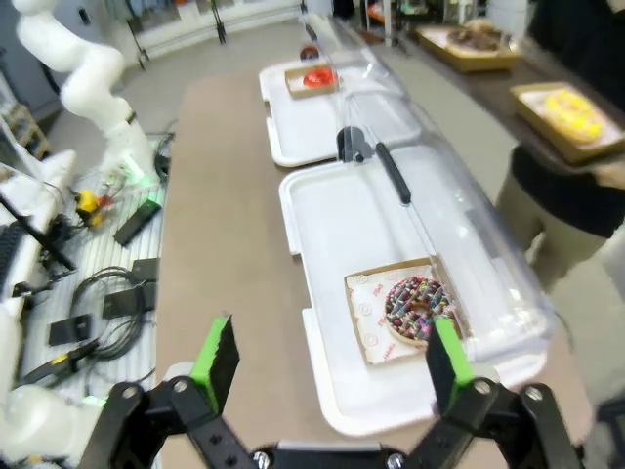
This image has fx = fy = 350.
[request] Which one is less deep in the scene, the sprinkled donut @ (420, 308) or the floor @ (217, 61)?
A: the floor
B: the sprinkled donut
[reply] B
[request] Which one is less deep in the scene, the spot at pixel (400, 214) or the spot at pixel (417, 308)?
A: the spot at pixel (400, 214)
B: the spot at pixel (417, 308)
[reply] B
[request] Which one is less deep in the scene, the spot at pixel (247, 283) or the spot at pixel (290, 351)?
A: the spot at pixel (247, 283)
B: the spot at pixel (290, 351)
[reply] B
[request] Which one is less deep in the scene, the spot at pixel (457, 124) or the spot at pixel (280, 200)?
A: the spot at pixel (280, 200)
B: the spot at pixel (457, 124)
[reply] A
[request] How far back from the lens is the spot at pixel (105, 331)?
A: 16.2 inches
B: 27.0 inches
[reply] B
